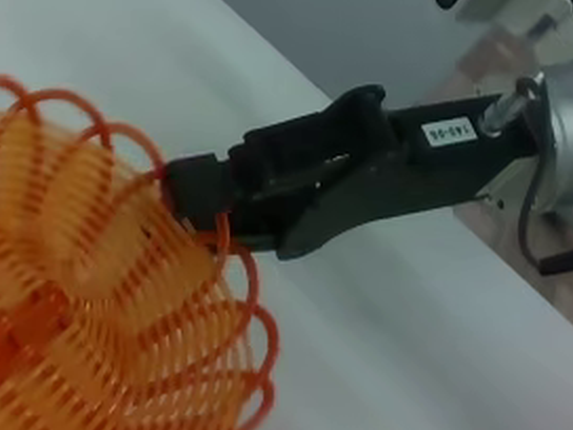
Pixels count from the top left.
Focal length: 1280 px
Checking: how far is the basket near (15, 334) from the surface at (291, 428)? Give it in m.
0.140

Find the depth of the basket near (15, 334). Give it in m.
0.375

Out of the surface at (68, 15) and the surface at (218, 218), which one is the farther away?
surface at (68, 15)

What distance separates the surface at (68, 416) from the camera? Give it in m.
0.366

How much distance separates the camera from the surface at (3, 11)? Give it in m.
0.574

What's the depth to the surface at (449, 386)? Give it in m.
0.612

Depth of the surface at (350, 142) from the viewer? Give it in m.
0.430

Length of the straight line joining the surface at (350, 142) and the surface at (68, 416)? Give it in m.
0.133

